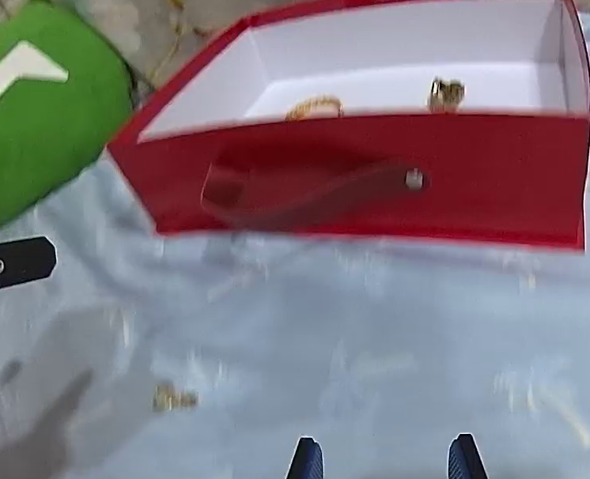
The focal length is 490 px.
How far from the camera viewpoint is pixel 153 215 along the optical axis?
0.391 metres

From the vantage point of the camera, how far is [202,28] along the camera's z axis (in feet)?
1.845

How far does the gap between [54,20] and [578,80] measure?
25.16 inches

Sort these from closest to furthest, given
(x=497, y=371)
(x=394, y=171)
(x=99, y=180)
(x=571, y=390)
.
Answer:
(x=571, y=390)
(x=497, y=371)
(x=394, y=171)
(x=99, y=180)

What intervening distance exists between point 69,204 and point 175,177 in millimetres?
238

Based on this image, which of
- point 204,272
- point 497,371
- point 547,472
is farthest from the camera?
point 204,272

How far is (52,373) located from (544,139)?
339 mm

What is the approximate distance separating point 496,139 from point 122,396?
0.831 ft

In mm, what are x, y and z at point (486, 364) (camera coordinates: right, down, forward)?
(92, 59, 217)

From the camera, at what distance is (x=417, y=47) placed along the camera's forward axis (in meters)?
0.456

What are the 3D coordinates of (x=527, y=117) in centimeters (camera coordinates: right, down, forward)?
(10.9, -6.3, 21.4)

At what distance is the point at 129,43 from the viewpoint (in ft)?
1.969

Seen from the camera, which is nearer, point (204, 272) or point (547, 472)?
point (547, 472)

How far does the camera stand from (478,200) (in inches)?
10.42

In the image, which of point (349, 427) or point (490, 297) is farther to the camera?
point (490, 297)

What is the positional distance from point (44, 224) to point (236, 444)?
0.403m

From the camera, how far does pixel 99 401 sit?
27.5 centimetres

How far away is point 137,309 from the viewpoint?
328 mm

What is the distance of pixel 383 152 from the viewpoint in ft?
0.874

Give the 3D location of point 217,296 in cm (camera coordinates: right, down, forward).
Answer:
(-5.1, 3.5, 31.6)

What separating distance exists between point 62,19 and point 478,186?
612 millimetres

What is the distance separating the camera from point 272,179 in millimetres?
313

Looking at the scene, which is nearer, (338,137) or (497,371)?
(497,371)
